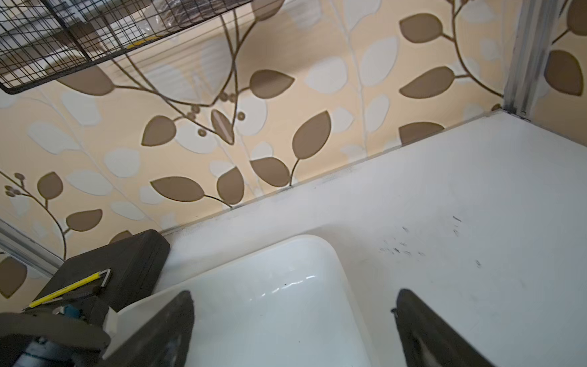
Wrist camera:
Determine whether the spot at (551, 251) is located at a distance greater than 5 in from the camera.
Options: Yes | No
Yes
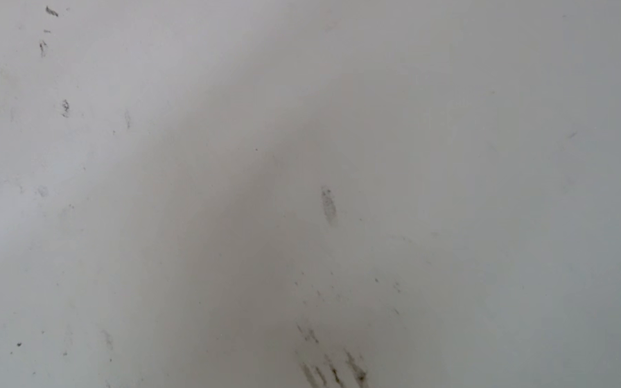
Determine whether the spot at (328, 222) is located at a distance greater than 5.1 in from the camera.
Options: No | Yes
Yes
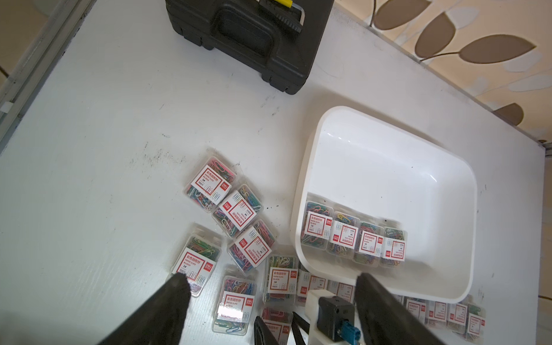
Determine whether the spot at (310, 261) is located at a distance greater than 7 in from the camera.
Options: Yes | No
Yes
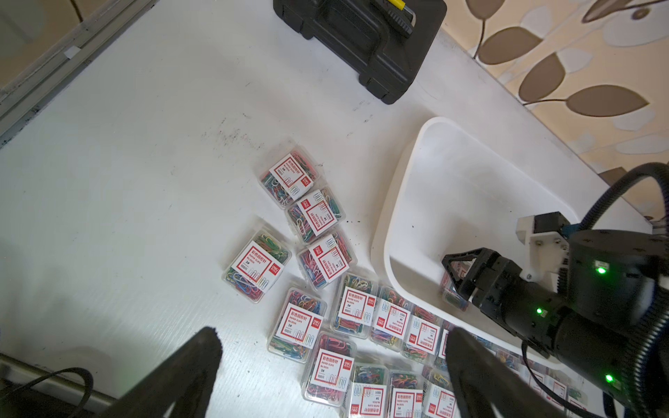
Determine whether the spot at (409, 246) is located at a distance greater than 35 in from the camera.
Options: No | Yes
No
